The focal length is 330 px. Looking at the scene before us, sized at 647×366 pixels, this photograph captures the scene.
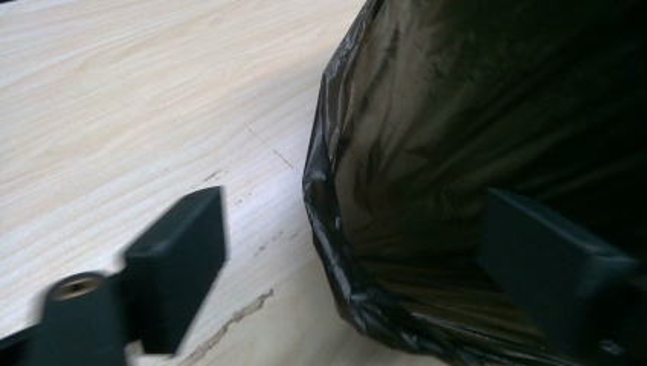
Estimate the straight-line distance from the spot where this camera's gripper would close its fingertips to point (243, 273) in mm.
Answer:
91

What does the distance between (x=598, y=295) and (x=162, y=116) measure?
0.803 ft

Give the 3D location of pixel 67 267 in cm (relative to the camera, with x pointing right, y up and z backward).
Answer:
(-12.9, -4.3, -16.6)

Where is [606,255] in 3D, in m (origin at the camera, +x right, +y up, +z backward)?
(0.053, -0.013, -0.061)

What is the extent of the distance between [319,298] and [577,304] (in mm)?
127

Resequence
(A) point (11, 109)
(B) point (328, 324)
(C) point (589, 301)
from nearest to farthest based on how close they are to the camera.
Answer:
1. (C) point (589, 301)
2. (B) point (328, 324)
3. (A) point (11, 109)

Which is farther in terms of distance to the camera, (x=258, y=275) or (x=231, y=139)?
(x=231, y=139)

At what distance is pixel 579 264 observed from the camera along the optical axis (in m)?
0.064

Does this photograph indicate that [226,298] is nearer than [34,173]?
Yes

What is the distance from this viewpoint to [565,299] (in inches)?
2.62

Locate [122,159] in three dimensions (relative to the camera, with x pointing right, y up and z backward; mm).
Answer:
(-126, 15, -206)

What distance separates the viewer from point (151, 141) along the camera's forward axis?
217mm

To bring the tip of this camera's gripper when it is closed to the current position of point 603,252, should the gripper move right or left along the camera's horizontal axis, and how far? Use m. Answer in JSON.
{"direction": "right", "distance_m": 0.043}

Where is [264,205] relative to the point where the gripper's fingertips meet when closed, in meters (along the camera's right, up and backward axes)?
(-0.045, -0.006, -0.088)

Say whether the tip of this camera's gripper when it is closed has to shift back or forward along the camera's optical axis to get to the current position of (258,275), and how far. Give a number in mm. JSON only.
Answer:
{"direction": "forward", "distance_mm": 63}

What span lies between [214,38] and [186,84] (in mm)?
64

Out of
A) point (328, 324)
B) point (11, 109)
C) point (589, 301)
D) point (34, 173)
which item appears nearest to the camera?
point (589, 301)

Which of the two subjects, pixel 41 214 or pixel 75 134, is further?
pixel 75 134

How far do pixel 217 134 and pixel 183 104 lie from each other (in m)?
0.039

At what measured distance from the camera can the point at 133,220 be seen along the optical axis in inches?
7.27

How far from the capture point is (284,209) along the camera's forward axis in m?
0.201

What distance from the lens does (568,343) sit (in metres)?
0.066

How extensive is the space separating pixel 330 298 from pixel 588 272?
130 millimetres

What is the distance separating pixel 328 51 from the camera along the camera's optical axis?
300mm

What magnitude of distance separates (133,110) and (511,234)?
0.242m

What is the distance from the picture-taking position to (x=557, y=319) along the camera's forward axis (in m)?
0.068

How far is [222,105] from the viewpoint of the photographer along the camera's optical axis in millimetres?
243
